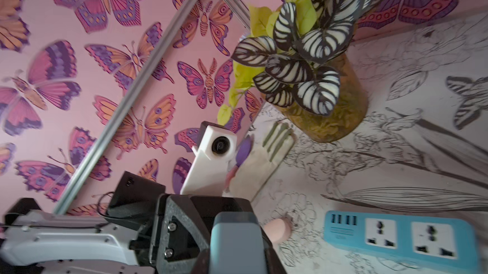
Does a move to the right take the gripper toward the teal power strip? Write 1 for yes and 0 for no.
1

Hey, if I nudge the gripper 23 centimetres forward, are the fingertips going to end up past the teal power strip? Write 1 for yes and 0 for no.
1

